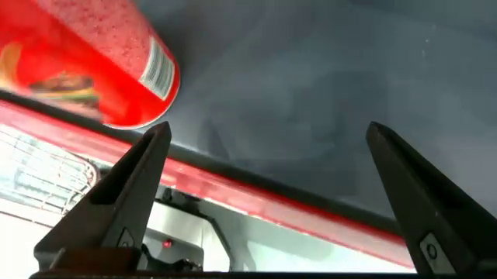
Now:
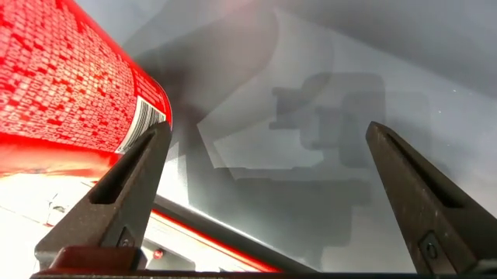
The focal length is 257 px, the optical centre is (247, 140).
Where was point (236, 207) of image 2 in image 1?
[199, 129]
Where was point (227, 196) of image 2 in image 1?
[190, 121]
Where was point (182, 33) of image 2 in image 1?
out of view
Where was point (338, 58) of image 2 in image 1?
out of view
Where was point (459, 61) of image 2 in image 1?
out of view
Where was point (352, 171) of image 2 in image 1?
[297, 89]
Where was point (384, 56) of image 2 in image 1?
out of view
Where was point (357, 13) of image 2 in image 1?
out of view
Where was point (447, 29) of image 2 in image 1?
out of view
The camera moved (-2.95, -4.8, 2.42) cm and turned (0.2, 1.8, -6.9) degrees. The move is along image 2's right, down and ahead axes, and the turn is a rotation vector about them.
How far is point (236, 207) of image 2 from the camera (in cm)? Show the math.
Match in image 1: (199, 129)
Lens distortion: small
Without the rotation = (199, 129) rotated by (-0.2, -1.8, 6.9) degrees = (192, 124)
Shift in y = 124 - 207 = -83 px
Pixels from centre = 124 - 140 = -16 px
Depth = (focal length × move down - pixels from centre × move ahead) / shift = (257 × (-4.8) - (-16) × 2.42) / (-83) = (-1233.6 - (-38.72)) / (-83) = -1194.88 / (-83) = 14.4 cm
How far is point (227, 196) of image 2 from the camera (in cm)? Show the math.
Match in image 1: (190, 121)
Lens distortion: small
Without the rotation = (190, 121) rotated by (-0.2, -1.8, 6.9) degrees = (184, 115)
Shift in y = 115 - 196 = -81 px
Pixels from centre = 115 - 140 = -25 px
Depth = (focal length × move down - pixels from centre × move ahead) / shift = (257 × (-4.8) - (-25) × 2.42) / (-81) = (-1233.6 - (-60.5)) / (-81) = -1173.1 / (-81) = 14.5 cm
